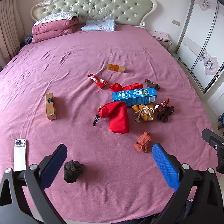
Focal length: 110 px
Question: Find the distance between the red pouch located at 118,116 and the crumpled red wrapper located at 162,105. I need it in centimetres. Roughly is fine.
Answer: 20 centimetres

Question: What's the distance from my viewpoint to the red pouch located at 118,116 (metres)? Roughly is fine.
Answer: 0.37 metres

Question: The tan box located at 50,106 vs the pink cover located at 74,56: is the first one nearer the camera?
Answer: Yes

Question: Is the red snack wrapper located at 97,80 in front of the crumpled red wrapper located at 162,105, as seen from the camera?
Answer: No

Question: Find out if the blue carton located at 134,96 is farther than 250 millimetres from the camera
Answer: Yes

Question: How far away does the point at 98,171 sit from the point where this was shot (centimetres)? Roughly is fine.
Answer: 31 centimetres

